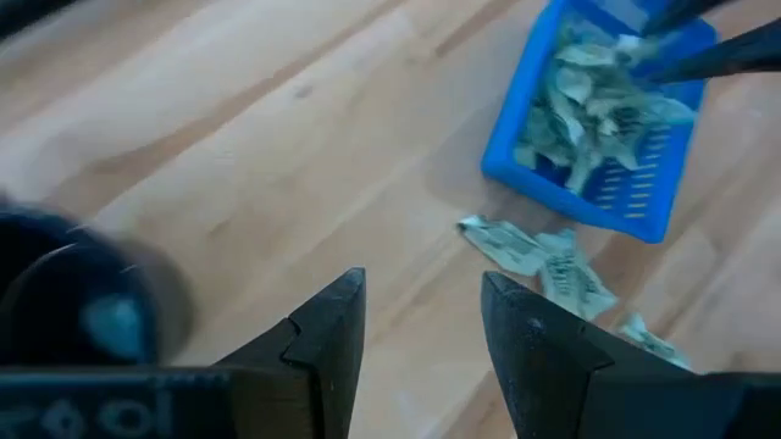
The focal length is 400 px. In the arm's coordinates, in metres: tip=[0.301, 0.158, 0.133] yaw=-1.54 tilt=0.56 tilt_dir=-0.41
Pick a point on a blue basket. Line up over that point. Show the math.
Blue basket: pixel (625, 203)
Going straight down, the gripper lands at: (353, 288)
Gap right in the image ≈ 0.174 m
Gap up in the image ≈ 0.054 m
Image right, in the arm's axes = (cos(yaw), sin(yaw)) = (cos(-1.54), sin(-1.54)) = (0.031, -1.000)
Image up, in the arm's axes = (-sin(yaw), cos(yaw)) = (1.000, 0.031)
Move = gap right * image right + gap up * image up = 0.174 * (0.031, -1.000) + 0.054 * (1.000, 0.031) = (0.059, -0.172) m
New position = tip + move = (0.301, 0.158) + (0.059, -0.172) = (0.360, -0.014) m
Distance to move = sqrt(0.059^2 + (-0.172)^2) = 0.182 m
Lined up already (within 0.02 m)? 0.182 >= 0.02, so no
